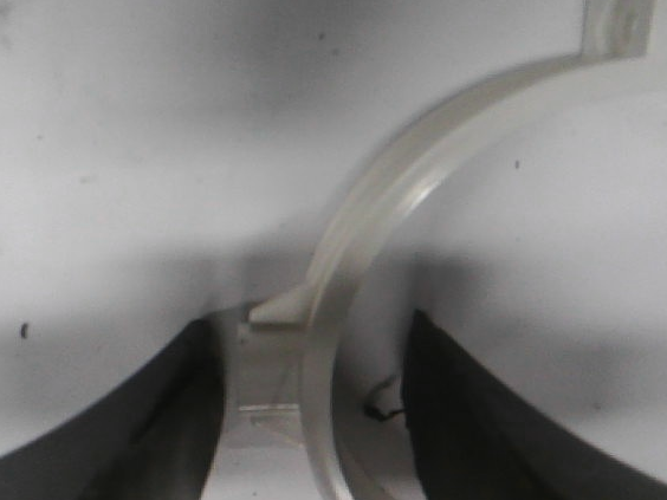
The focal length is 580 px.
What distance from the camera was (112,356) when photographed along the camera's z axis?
12.2cm

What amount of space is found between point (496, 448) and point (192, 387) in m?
0.05

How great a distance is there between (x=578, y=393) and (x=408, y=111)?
77mm

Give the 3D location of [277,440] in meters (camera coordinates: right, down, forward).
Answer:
(-0.013, 0.043, 0.131)

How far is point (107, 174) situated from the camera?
0.11 metres

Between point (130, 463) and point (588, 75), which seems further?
point (588, 75)

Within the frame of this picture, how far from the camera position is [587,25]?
11.2cm

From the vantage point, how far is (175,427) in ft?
0.30

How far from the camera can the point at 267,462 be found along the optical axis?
0.436ft

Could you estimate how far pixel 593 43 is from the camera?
0.11 meters

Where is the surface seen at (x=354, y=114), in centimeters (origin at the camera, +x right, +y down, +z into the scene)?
(0.4, -2.7, 11.3)

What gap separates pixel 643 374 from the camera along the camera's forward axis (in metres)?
0.14

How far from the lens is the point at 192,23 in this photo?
0.344 ft

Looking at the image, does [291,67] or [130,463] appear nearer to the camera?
[130,463]

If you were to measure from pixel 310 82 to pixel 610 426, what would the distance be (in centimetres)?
10.6

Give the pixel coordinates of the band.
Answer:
(353, 239)

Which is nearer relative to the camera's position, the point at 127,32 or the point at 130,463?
the point at 130,463
